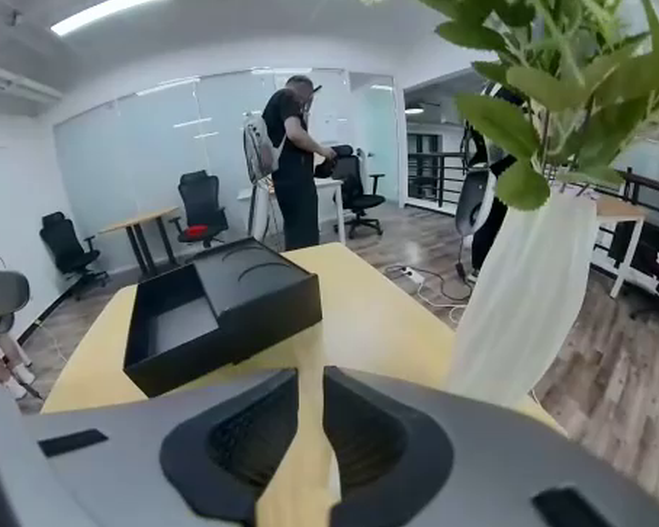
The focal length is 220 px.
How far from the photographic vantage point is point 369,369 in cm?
23.9

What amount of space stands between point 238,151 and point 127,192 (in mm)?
1636

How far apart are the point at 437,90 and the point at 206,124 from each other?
3.87 meters

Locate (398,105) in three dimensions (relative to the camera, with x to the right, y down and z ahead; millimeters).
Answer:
(1235, -2709, 3267)

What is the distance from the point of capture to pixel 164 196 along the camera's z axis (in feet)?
7.85

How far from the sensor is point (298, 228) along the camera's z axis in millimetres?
1406

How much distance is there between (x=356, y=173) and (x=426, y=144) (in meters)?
2.42

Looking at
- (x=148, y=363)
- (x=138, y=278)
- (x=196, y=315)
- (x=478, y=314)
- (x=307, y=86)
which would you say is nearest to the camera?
(x=478, y=314)

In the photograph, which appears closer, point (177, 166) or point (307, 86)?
point (307, 86)

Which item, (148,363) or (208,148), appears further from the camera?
(208,148)

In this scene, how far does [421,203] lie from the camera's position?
3771mm

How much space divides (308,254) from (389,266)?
1553mm

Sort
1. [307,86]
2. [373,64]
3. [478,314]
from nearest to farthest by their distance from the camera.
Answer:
[478,314]
[307,86]
[373,64]

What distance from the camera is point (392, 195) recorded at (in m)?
3.91

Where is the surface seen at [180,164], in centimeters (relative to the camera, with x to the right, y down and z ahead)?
(-191.8, -130.3, 235.0)

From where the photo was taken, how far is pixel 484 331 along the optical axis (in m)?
0.12

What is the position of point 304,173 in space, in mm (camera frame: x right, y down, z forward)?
(-147, -544, 1262)

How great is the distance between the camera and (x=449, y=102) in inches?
131.01

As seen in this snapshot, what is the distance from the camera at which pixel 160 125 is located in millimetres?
2060

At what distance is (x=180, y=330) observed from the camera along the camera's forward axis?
0.964 ft

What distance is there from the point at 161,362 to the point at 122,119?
138.98 inches

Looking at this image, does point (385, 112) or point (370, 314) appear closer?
point (370, 314)

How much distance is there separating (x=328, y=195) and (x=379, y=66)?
2.41 m
